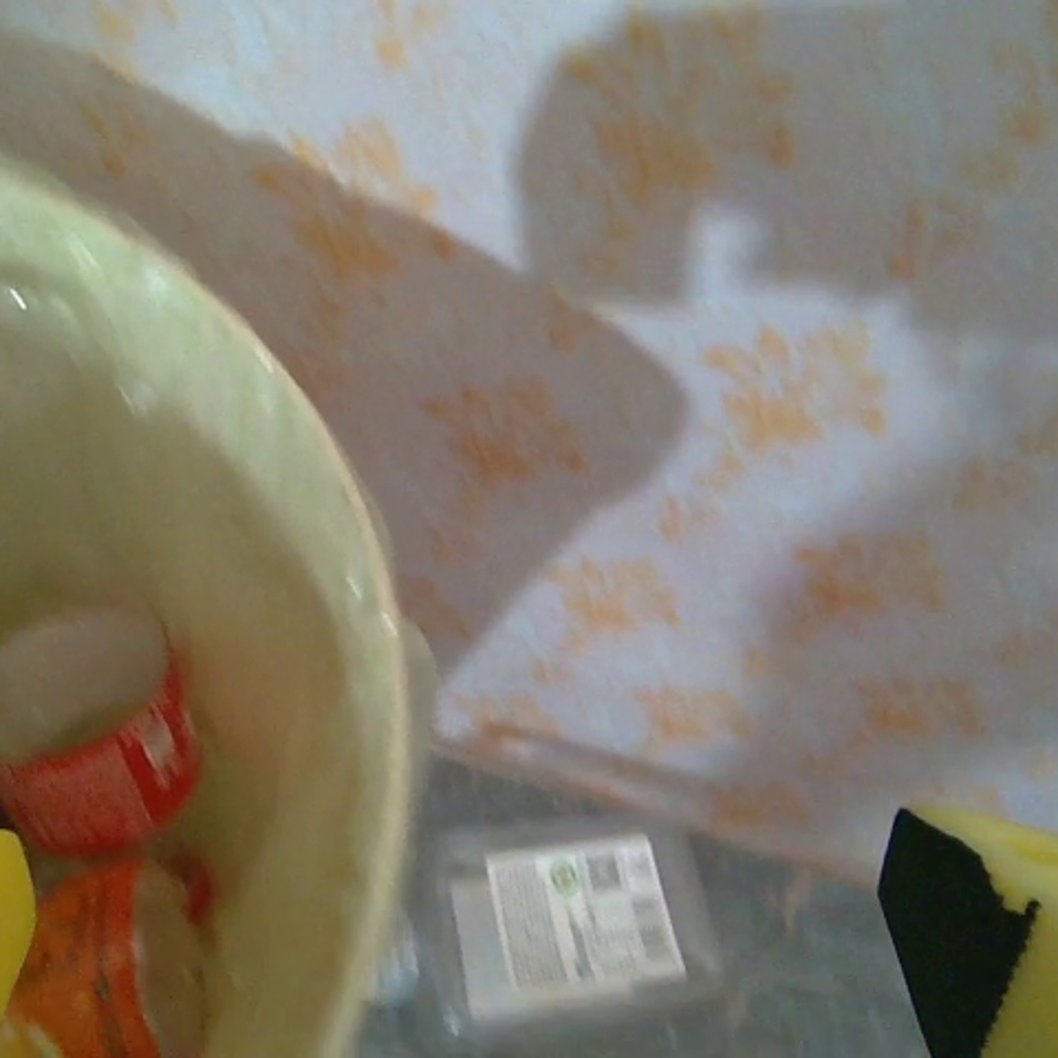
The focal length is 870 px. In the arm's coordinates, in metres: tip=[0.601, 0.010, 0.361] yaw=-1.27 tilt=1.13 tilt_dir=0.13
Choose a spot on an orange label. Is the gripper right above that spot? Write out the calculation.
Orange label: at (78, 990)
Where the gripper would land: (350, 943)
Offset right in the picture ≈ -0.043 m
Offset up in the picture ≈ 0.011 m, ignoring height (the point only appears below the landing spot because of the viewpoint)
Picture right, in the arm's axes = (cos(yaw), sin(yaw)) = (cos(-1.27), sin(-1.27)) = (0.296, -0.955)
Picture up, in the arm's axes = (-sin(yaw), cos(yaw)) = (0.955, 0.296)
Move = offset right · picture right + offset up · picture up = -0.043 · (0.296, -0.955) + 0.011 · (0.955, 0.296) = (-0.002, 0.044) m
Target = tip + move = (0.601, 0.010) + (-0.002, 0.044) = (0.599, 0.054) m
Distance to move = √((-0.002)² + 0.044²) = 0.044 m
Lined up (within 0.02 m)? 0.044 ≥ 0.02, so no
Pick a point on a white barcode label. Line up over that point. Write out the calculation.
White barcode label: at (580, 909)
Where the gripper would land: (350, 943)
Offset right in the picture ≈ 0.159 m
Offset up in the picture ≈ 0.072 m
Picture right, in the arm's axes = (cos(yaw), sin(yaw)) = (cos(-1.27), sin(-1.27)) = (0.296, -0.955)
Picture up, in the arm's axes = (-sin(yaw), cos(yaw)) = (0.955, 0.296)
Move = offset right · picture right + offset up · picture up = 0.159 · (0.296, -0.955) + 0.072 · (0.955, 0.296) = (0.116, -0.131) m
Target = tip + move = (0.601, 0.010) + (0.116, -0.131) = (0.717, -0.121) m
Distance to move = √(0.116² + (-0.131)²) = 0.175 m
Lined up already (within 0.02 m)? 0.175 ≥ 0.02, so no
